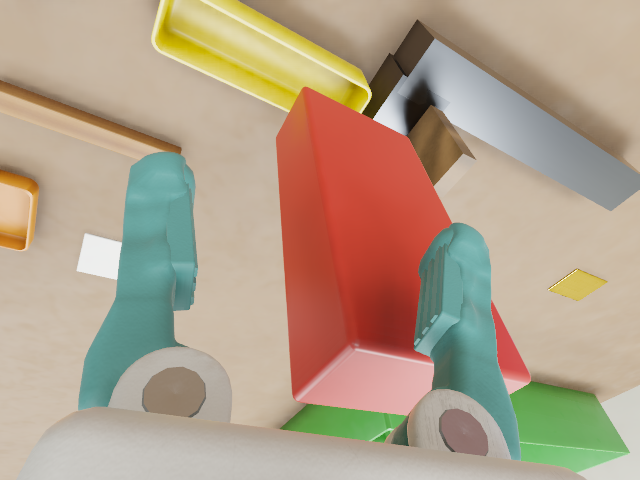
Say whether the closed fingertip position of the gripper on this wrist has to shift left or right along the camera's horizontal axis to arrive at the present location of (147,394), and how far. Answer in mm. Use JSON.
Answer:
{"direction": "left", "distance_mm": 25}

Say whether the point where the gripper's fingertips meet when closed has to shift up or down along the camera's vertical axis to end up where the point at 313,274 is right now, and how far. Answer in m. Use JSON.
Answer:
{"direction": "down", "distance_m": 0.020}

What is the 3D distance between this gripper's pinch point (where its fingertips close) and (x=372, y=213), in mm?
48

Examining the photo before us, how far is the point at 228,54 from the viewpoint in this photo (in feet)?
1.155

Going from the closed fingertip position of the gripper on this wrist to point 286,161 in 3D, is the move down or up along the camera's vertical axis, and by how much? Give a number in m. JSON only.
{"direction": "up", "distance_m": 0.035}

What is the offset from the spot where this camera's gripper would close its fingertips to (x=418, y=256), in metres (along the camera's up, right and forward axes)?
(-0.014, 0.041, 0.037)

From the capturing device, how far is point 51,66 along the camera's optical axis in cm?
34.5

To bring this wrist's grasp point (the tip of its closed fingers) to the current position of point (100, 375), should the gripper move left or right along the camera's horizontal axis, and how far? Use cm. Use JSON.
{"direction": "left", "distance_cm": 3.4}

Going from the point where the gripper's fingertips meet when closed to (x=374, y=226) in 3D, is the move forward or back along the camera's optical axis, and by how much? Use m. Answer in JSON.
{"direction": "forward", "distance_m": 0.036}

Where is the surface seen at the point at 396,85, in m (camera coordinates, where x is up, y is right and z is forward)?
(0.133, 0.066, 0.341)

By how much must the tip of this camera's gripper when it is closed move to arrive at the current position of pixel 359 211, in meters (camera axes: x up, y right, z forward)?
(0.004, 0.017, 0.038)

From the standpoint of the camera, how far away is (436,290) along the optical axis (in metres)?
0.103

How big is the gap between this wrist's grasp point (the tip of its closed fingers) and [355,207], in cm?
4.2

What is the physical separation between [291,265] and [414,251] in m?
0.051

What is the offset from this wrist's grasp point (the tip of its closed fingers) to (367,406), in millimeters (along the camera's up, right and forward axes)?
(-66, 18, 18)

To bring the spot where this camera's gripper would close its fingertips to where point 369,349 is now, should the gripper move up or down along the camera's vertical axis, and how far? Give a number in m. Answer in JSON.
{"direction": "down", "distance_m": 0.038}

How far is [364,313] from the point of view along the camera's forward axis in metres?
0.120

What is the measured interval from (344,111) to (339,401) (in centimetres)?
16.2

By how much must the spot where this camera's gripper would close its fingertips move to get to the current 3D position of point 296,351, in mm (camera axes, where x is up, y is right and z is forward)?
(-46, -7, 16)

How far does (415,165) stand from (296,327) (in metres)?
0.131
